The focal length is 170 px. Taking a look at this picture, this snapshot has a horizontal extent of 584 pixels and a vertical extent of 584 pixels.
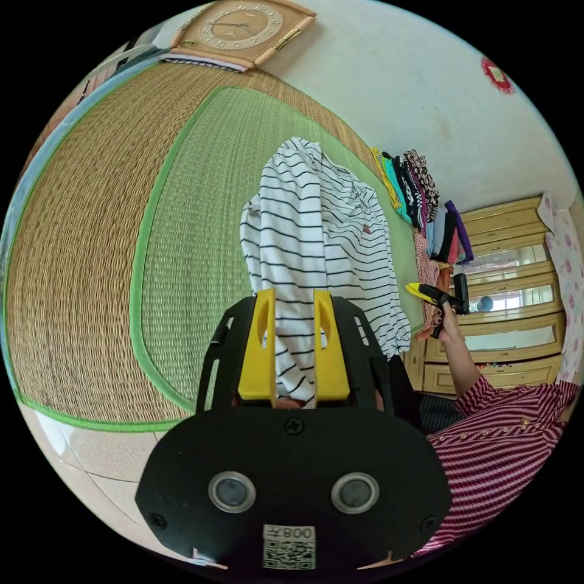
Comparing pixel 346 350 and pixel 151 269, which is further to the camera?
pixel 151 269

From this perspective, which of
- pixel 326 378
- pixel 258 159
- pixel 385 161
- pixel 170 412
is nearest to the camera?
pixel 326 378

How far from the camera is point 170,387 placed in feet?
0.42

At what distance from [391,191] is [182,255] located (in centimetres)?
91.5

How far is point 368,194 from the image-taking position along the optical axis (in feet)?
1.56

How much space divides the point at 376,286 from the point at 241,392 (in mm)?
410

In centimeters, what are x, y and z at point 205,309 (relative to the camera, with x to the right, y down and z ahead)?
(-9.7, 1.3, 16.9)

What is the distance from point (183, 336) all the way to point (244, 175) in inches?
9.53

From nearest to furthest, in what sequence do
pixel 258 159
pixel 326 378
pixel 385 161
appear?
pixel 326 378, pixel 258 159, pixel 385 161

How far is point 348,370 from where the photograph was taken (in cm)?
7.0

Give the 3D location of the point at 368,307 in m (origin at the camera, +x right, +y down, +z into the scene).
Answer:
(0.161, 0.021, 0.357)

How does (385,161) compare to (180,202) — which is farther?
(385,161)

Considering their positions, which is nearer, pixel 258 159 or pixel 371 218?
pixel 258 159

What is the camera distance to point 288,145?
272 mm

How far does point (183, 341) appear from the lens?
149 mm

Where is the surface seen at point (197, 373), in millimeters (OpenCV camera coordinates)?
(-103, 79, 151)

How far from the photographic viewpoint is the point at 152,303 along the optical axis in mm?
135

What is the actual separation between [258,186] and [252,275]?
0.15 m

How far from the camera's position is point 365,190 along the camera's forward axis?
1.518ft

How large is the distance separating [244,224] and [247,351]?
0.581 ft

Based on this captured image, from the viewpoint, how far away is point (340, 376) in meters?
0.07

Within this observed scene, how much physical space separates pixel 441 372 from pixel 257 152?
2.11 m

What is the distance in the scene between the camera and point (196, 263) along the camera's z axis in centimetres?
16.9
